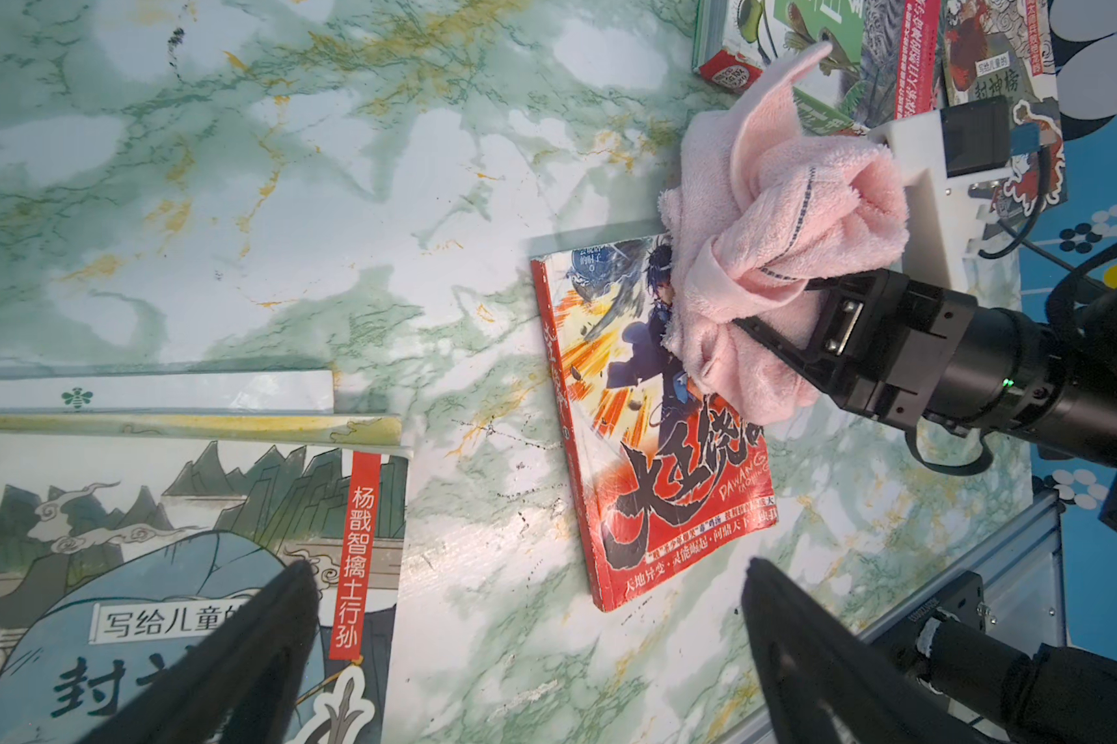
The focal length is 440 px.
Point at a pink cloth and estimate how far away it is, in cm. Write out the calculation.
Position in the image: (784, 209)
Endpoints: (682, 169), (855, 271)
Apparent size = sqrt((855 - 682)^2 + (271 - 169)^2) = 201 px
Actual size ≈ 10.6 cm
Distance from the camera = focal length * actual size / apparent size = 440 * 10.6 / 201 = 23.2 cm
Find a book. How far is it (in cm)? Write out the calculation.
Position in the image: (667, 458)
Endpoints: (627, 240), (687, 567)
Apparent size = sqrt((687 - 627)^2 + (567 - 240)^2) = 332 px
Actual size ≈ 20.1 cm
Distance from the camera = focal length * actual size / apparent size = 440 * 20.1 / 332 = 26.6 cm
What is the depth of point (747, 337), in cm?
26.3
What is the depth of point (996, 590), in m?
0.48
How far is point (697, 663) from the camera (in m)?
0.31
